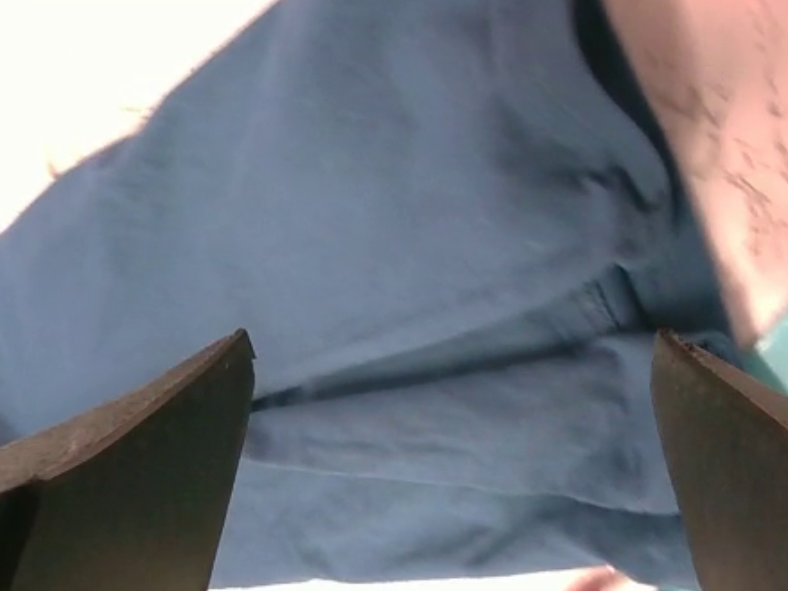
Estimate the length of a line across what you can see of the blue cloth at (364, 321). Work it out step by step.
Physical size ≈ 20.9 cm
Edge pixels: (166, 97), (578, 564)
Apparent size = √((578 - 166)² + (564 - 97)²) = 623 px
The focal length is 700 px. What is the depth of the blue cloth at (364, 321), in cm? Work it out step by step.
Distance from the camera = focal length × physical size / apparent size = 700 × 20.9 / 623 = 23.5 cm
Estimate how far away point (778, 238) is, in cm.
16.8
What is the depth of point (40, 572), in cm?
7.4
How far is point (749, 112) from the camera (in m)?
0.165
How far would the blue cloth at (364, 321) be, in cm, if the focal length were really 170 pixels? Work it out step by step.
Distance from the camera = focal length × physical size / apparent size = 170 × 20.9 / 623 = 5.7 cm
